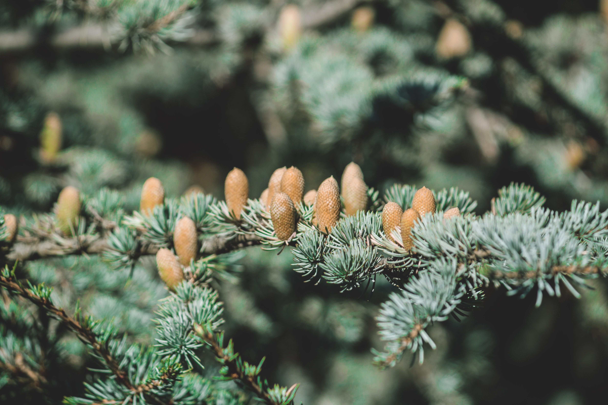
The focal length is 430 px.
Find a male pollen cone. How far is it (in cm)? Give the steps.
Position in the image: (327, 204)
Opposite edges: (324, 232), (331, 176)
Apparent size = sqrt((331 - 324)^2 + (232 - 176)^2) = 56 px
Actual size ≈ 3.8 cm
Distance from the camera = focal length * actual size / apparent size = 430 * 3.8 / 56 = 29.2 cm
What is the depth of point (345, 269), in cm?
26.1
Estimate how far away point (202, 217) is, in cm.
33.7
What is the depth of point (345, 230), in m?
0.28
